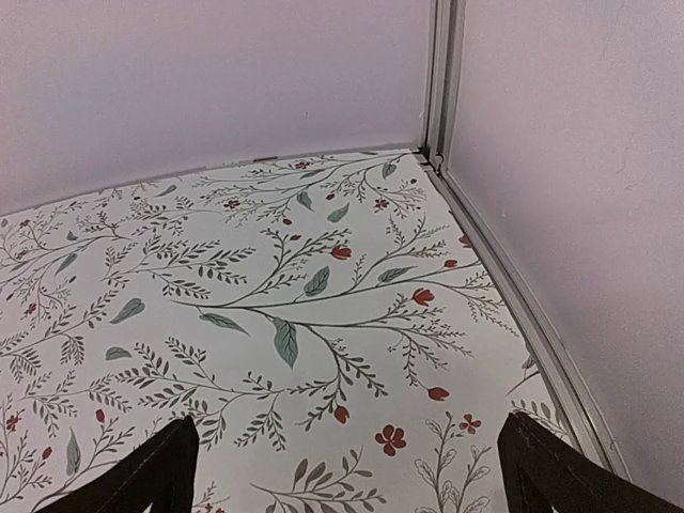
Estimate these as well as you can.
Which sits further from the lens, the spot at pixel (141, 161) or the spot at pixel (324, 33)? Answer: The spot at pixel (141, 161)
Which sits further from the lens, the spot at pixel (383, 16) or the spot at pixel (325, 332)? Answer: The spot at pixel (383, 16)
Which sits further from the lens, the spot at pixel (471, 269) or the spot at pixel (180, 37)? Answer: The spot at pixel (180, 37)
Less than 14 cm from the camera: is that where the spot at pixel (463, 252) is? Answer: No
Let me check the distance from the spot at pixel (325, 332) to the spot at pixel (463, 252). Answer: Approximately 13.1 cm
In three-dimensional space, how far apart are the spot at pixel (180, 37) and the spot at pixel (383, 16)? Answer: Approximately 22.2 cm
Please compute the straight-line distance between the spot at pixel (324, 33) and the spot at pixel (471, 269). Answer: Approximately 28.9 cm
